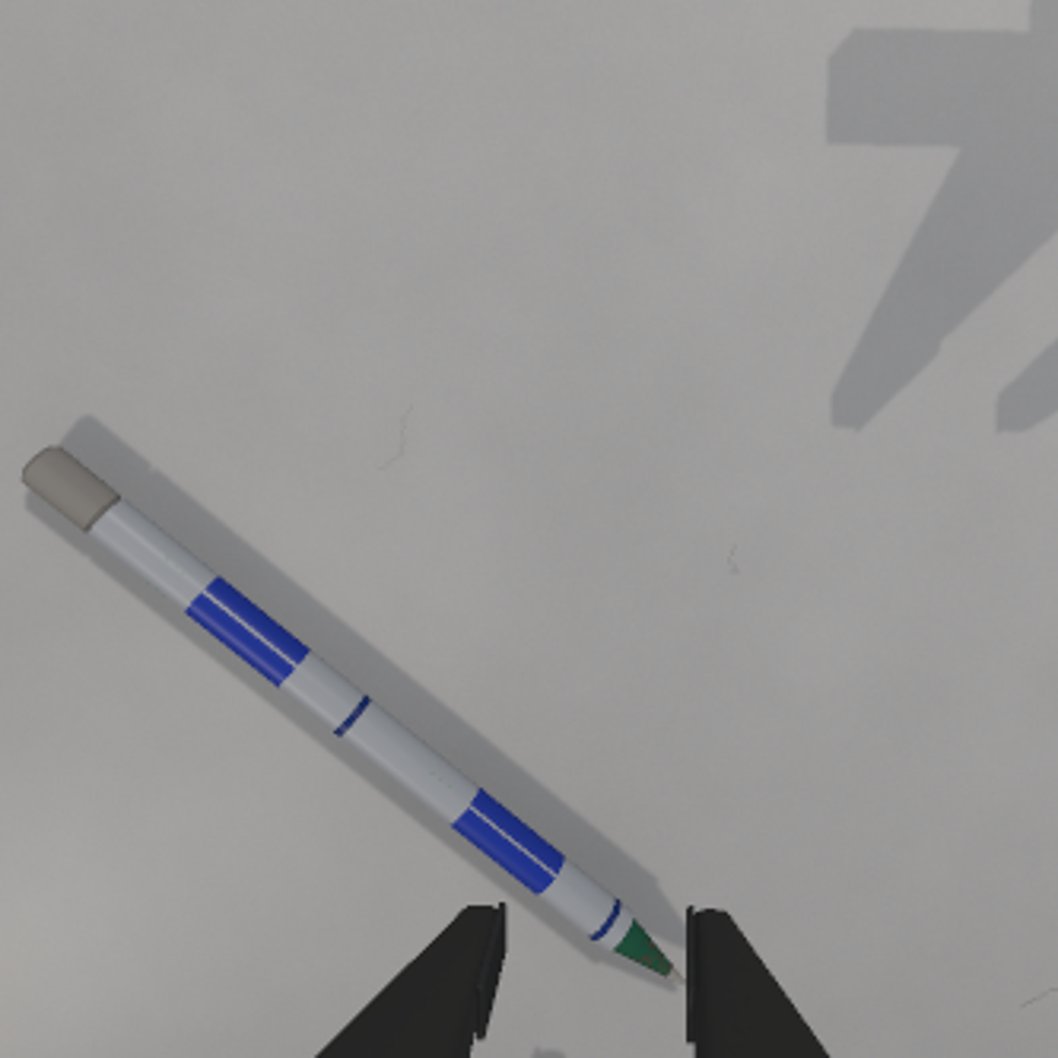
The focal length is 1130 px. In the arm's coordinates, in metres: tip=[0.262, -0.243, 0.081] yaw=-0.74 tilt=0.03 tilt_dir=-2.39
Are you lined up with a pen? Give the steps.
Pen: pixel (338, 703)
Going straight down, the gripper lands at: (625, 699)
Error right in the picture ≈ -0.049 m
Error up in the picture ≈ 0.002 m
Picture right, in the arm's axes = (cos(yaw), sin(yaw)) = (cos(-0.74), sin(-0.74)) = (0.738, -0.674)
Picture up, in the arm's axes = (-sin(yaw), cos(yaw)) = (0.674, 0.738)
Move = error right × picture right + error up × picture up = -0.049 × (0.738, -0.674) + 0.002 × (0.674, 0.738) = (-0.035, 0.035) m
Goal = tip + move = (0.262, -0.243) + (-0.035, 0.035) = (0.227, -0.208) m
Length of the move = √((-0.035)² + 0.035²) = 0.049 m
Lined up (within 0.02 m)? 0.049 ≥ 0.02, so no
